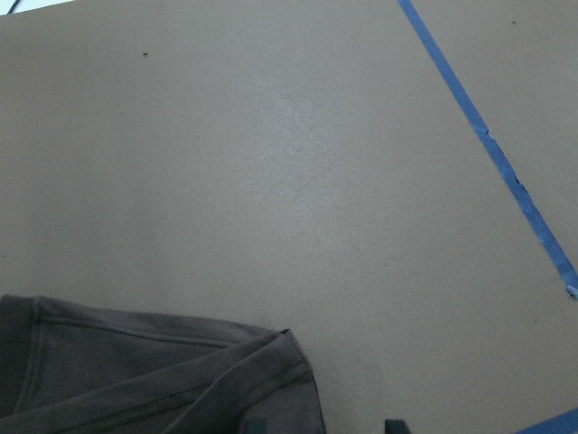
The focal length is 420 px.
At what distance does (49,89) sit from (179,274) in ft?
0.593

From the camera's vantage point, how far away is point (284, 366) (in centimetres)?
23.1

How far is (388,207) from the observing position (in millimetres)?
272

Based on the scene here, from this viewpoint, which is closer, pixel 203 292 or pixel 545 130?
pixel 203 292

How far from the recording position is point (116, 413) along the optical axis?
0.221 meters

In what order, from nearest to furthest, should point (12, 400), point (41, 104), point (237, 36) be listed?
point (12, 400) → point (41, 104) → point (237, 36)

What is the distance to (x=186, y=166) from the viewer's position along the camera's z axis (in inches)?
11.18

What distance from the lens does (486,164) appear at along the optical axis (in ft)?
0.935

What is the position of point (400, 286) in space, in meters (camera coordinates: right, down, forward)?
(0.066, 0.042, 0.250)

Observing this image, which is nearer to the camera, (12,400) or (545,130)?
(12,400)

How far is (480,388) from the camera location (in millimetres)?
227

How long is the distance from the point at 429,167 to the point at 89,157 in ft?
0.762

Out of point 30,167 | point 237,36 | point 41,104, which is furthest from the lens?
point 237,36

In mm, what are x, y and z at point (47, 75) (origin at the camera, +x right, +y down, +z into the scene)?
(-184, -106, 316)

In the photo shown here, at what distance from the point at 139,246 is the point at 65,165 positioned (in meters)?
0.083

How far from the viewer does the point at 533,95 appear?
0.309 metres

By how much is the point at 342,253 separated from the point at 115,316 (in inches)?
5.50

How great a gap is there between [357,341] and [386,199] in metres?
0.093

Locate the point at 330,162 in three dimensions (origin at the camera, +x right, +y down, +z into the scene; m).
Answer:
(0.027, -0.036, 0.286)

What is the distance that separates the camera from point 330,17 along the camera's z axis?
0.342 m

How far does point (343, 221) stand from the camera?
26.8cm

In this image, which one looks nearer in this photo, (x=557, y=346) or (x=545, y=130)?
(x=557, y=346)

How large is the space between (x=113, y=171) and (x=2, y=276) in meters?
0.092
